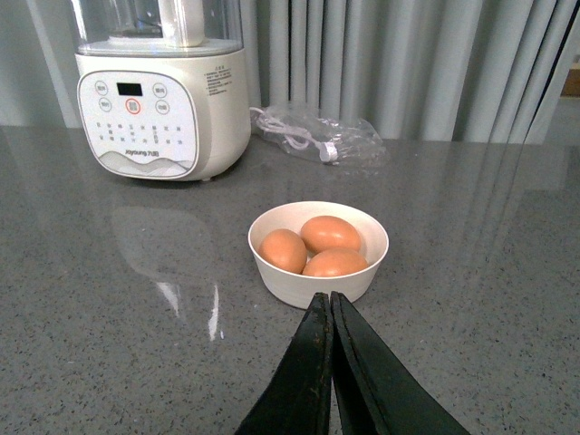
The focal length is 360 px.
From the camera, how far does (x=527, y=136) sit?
68.9 centimetres

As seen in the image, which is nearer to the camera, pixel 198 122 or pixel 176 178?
pixel 198 122

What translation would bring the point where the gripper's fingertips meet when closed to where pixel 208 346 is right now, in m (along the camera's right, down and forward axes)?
(-0.068, 0.069, 0.165)

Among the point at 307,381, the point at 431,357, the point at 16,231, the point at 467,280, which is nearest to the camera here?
the point at 307,381

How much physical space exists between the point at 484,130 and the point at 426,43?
198mm

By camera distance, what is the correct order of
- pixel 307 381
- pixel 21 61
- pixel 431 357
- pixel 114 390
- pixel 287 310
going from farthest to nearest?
pixel 21 61, pixel 287 310, pixel 431 357, pixel 114 390, pixel 307 381

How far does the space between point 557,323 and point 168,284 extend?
33.0cm

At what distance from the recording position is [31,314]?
0.292m

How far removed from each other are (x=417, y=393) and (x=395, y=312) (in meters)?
0.247

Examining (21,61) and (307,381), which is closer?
(307,381)

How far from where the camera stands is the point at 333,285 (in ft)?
0.874

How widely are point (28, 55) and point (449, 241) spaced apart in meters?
0.829

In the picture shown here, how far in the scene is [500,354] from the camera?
26.1 centimetres

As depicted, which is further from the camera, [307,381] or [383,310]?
[383,310]

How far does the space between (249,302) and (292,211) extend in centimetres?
9.8

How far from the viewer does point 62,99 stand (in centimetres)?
71.1

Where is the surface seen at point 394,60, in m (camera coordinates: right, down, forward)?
(0.184, -0.288, 0.637)

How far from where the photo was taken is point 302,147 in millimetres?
607

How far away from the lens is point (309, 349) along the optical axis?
2.95 inches

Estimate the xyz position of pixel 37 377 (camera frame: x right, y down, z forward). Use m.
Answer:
(-0.171, 0.105, 0.241)

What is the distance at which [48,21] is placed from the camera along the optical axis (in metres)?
0.632

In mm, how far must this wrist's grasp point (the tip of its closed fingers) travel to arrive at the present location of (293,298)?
193

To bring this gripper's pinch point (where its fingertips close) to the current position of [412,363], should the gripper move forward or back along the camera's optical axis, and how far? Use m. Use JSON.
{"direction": "forward", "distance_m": 0.154}

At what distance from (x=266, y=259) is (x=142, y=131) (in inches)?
10.07

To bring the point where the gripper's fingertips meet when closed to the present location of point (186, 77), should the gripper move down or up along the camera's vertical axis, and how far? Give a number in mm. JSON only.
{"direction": "up", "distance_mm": 188}

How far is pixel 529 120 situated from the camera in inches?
26.36

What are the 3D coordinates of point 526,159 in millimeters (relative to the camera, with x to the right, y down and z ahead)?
(403, -107, 614)
